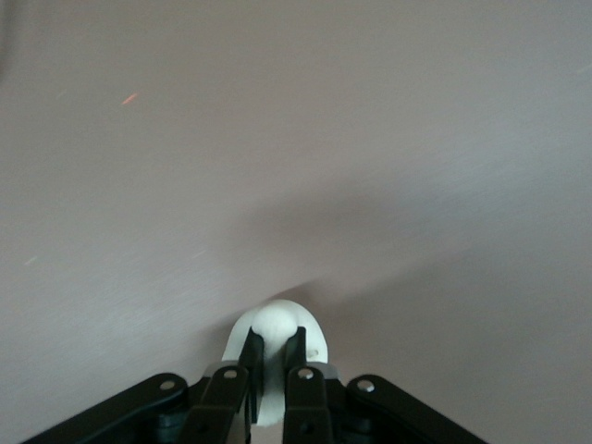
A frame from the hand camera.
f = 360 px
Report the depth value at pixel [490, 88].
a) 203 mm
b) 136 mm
a

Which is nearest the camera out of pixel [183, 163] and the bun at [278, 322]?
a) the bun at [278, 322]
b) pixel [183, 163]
a

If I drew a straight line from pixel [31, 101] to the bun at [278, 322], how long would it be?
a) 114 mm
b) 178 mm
b

